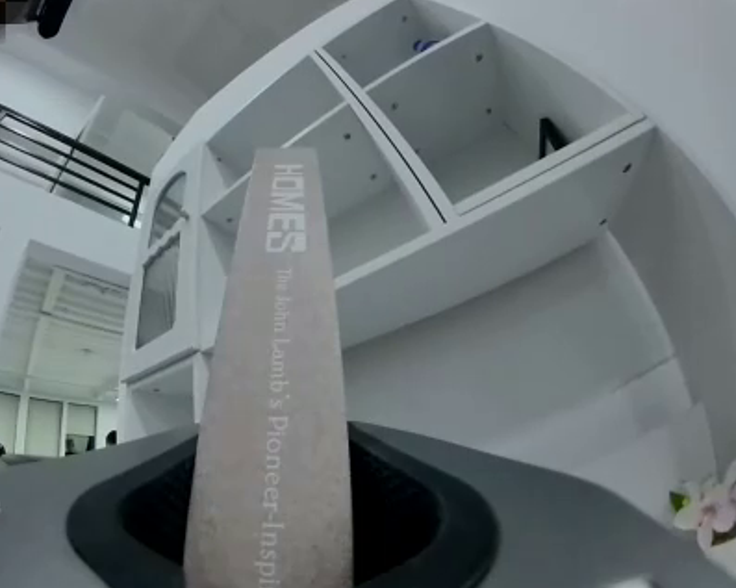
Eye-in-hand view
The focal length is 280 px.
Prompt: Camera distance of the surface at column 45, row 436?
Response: Looks like 2.96 m.

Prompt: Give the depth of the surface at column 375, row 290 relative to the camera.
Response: It's roughly 0.39 m from the lens.

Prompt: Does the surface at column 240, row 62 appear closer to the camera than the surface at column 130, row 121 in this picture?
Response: nope

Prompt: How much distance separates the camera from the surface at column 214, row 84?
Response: Close to 3.15 m.

